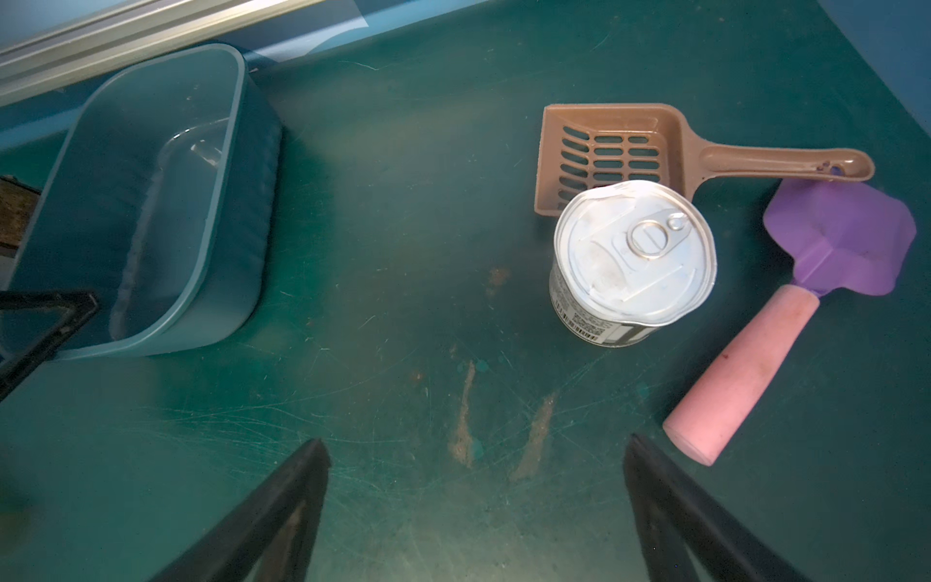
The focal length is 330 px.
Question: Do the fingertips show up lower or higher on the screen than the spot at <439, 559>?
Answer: higher

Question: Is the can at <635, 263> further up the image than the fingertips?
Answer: yes

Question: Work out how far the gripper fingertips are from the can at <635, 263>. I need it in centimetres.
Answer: about 12.6 cm

